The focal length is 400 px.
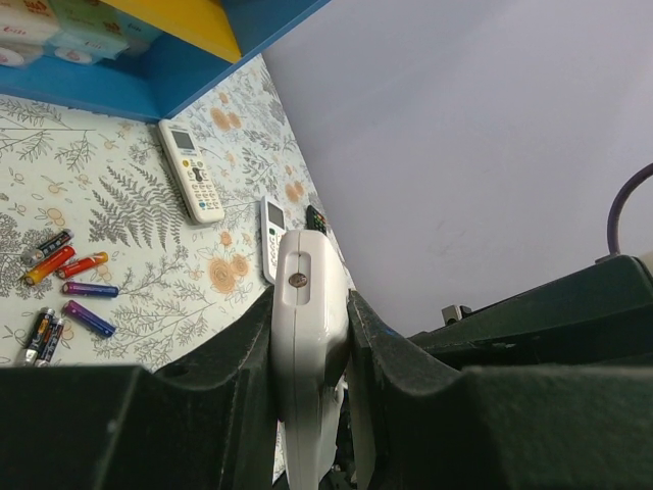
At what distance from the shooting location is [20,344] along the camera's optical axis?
27.9 cm

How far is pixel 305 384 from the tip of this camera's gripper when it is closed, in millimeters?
51

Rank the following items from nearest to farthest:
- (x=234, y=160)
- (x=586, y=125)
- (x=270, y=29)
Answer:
(x=270, y=29) < (x=234, y=160) < (x=586, y=125)

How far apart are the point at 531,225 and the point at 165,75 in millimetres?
632

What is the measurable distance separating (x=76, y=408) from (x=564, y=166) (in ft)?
2.616

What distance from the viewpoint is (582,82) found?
652 millimetres

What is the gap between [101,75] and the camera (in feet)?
1.375

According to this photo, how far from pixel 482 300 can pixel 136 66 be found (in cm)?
68.1

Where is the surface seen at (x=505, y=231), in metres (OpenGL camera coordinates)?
(0.343, 0.032, -0.731)

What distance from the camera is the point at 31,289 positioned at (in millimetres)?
298

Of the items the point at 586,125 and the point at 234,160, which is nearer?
the point at 234,160

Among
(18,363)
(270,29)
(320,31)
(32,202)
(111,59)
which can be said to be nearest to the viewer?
(18,363)

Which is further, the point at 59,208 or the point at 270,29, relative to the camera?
the point at 270,29

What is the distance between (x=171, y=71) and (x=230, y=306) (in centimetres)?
28.2

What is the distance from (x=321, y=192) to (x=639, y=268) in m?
0.746

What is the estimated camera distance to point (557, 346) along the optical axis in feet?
0.547

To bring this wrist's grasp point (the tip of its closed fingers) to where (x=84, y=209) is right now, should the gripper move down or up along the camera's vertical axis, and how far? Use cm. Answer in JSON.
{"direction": "up", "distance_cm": 5.3}

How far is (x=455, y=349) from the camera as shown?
0.169 meters

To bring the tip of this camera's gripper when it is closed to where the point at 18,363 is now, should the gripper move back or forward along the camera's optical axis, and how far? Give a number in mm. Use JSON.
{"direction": "forward", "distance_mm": 123}

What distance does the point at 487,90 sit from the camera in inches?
28.16

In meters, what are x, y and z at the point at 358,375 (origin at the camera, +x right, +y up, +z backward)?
(0.009, -0.028, -0.089)

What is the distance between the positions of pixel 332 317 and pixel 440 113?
0.742 metres

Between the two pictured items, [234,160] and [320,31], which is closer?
[234,160]

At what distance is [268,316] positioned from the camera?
0.111 m

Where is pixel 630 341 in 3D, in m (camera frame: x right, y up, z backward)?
(0.122, -0.036, -0.155)

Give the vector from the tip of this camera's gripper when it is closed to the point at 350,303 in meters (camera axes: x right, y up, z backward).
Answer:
(0.011, 0.001, 0.026)

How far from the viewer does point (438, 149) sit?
763 millimetres
